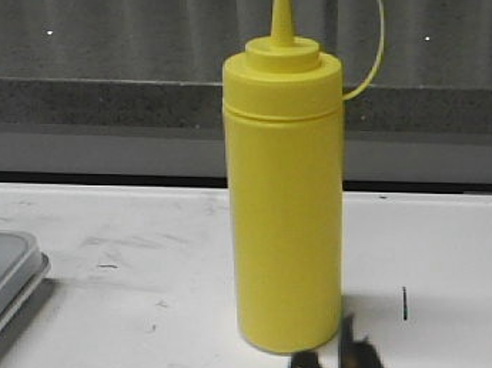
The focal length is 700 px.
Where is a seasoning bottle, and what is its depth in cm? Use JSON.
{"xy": [286, 218], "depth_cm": 36.0}
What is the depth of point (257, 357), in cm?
40.2
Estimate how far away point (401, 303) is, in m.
0.450
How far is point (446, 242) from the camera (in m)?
0.515
